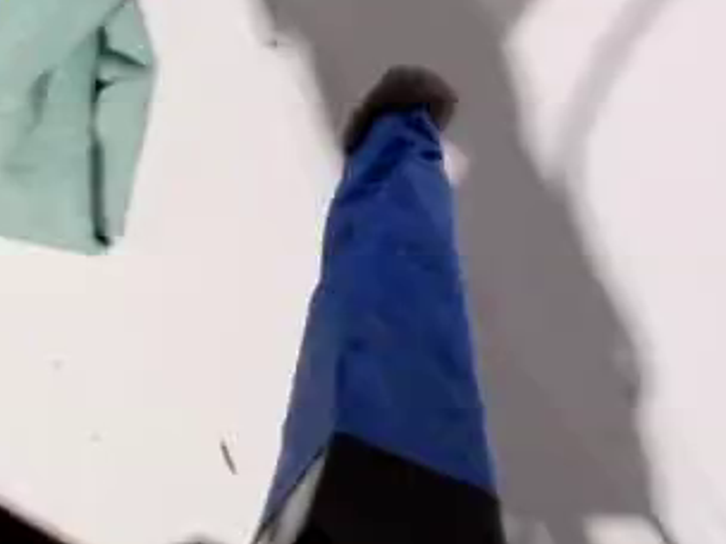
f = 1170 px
- Does the surface at (268,397) fall at a range of less than 210 millimeters from the camera?
- No
- How far away does the surface at (548,521) sit from the point where this was shot?
- Roughly 314 millimeters from the viewpoint.
- How much distance separates the camera from the surface at (552,459)?
- Roughly 311 millimeters from the viewpoint.
